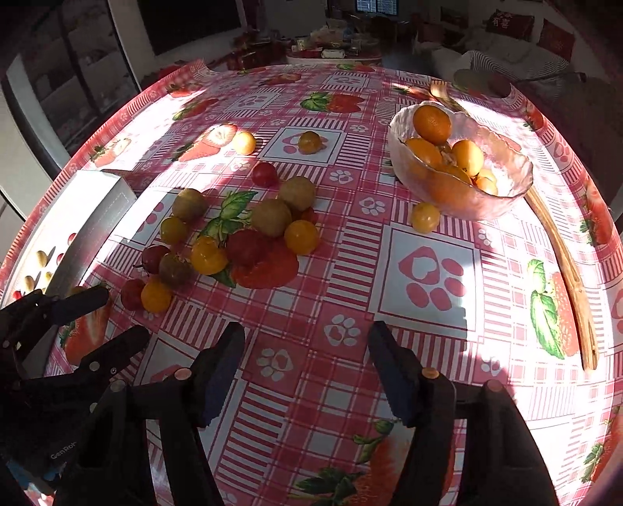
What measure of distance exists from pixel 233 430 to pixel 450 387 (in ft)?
0.347

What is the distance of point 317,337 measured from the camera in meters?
0.124

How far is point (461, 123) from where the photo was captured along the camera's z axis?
162 mm

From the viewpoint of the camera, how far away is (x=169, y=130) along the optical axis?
293mm

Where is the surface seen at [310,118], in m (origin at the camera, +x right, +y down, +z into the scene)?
(0.006, -0.175, 0.246)

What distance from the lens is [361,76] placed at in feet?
1.100

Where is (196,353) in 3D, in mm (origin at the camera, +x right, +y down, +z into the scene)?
(-64, 52, 125)

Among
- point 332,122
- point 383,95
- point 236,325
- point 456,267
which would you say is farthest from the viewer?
point 383,95

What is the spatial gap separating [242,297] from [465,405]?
0.128m

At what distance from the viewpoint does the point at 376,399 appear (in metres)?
0.104

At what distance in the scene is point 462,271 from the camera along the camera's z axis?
133mm

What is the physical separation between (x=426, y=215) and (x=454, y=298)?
0.056 meters

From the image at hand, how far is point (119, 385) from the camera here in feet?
0.193

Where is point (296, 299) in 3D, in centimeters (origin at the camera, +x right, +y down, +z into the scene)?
(-0.5, 1.9, 13.6)

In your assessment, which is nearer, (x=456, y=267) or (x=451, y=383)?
(x=451, y=383)

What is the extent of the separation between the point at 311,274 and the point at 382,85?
379 millimetres

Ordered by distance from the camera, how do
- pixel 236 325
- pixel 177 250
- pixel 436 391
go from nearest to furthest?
pixel 436 391
pixel 236 325
pixel 177 250

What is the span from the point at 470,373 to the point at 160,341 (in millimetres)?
189

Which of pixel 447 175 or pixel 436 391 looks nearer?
pixel 436 391

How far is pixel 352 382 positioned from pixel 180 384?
0.082 metres

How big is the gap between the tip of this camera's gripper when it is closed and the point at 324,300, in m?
0.020

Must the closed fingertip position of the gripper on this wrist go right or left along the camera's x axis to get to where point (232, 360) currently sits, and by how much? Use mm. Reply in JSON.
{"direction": "left", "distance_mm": 34}

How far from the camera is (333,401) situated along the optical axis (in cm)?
10.6

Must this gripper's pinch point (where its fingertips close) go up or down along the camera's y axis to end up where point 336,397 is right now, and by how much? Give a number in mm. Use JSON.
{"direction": "down", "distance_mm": 30}

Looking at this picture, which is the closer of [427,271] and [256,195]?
[427,271]

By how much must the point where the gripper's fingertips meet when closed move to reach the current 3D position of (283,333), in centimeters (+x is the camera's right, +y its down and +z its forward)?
(-1.3, 0.0, -0.2)

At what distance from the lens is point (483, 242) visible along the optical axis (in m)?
0.142
